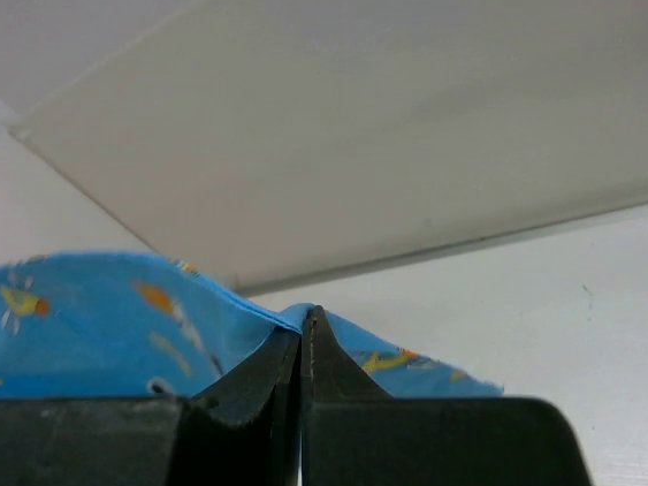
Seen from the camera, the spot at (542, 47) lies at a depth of 23in.
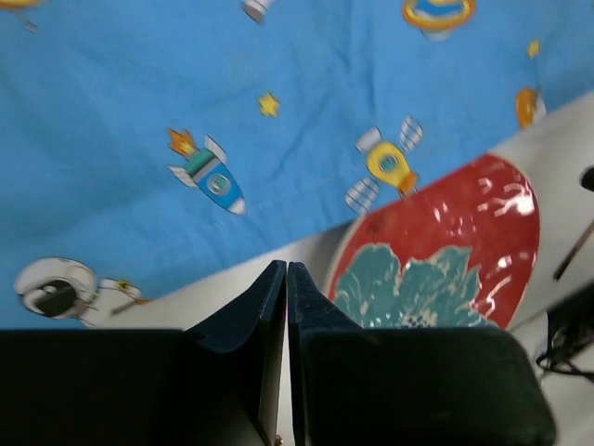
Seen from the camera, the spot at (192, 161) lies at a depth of 8in.
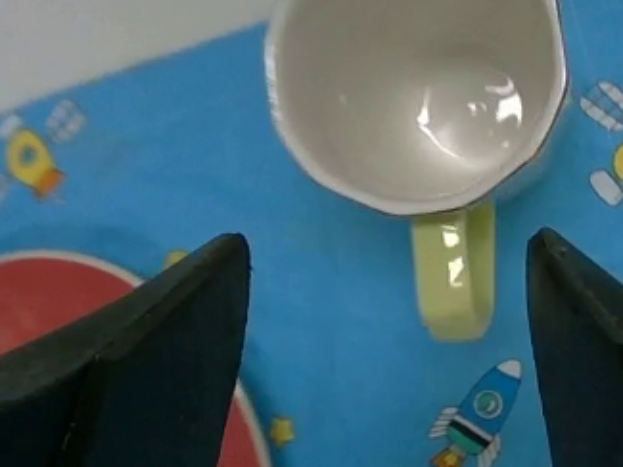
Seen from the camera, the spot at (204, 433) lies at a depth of 5in.
